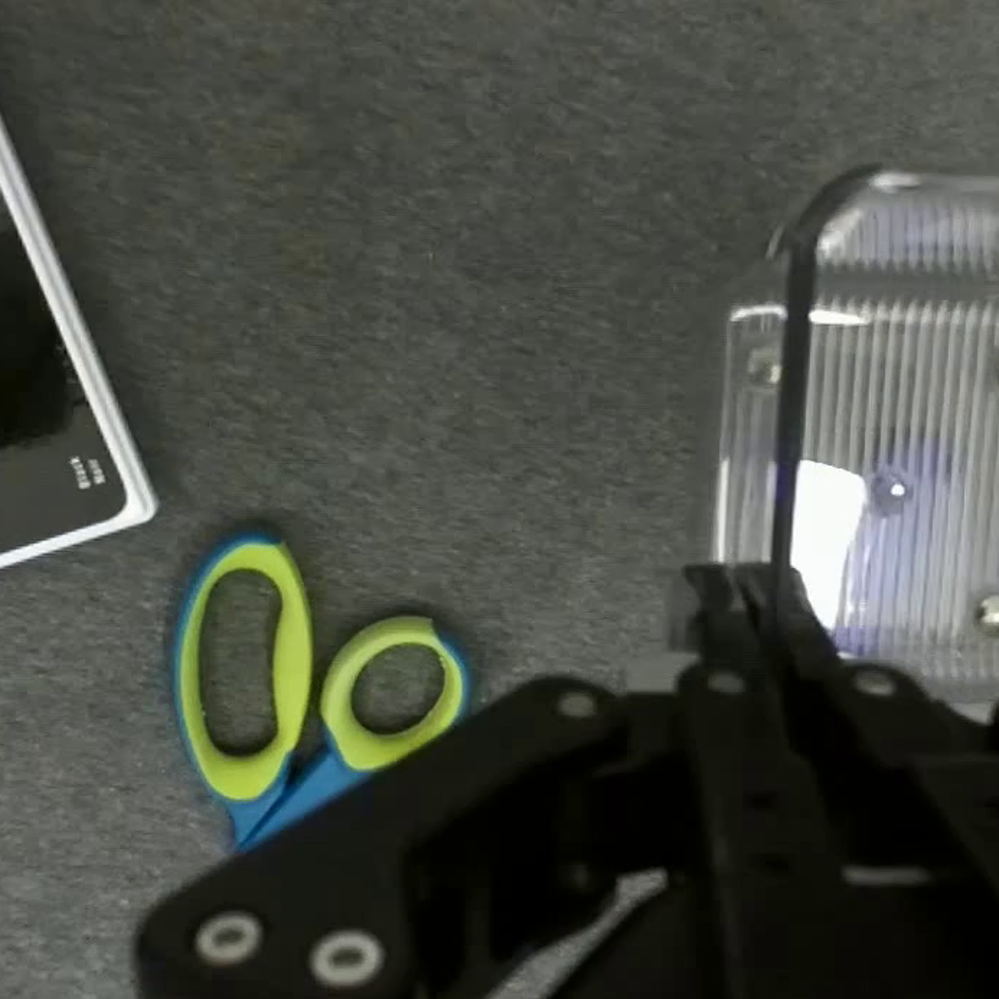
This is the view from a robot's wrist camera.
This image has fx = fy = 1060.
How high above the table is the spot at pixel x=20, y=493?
0.017 m
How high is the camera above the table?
0.295 m
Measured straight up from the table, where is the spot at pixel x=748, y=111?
0.000 m
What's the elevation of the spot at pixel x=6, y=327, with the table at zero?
0.016 m
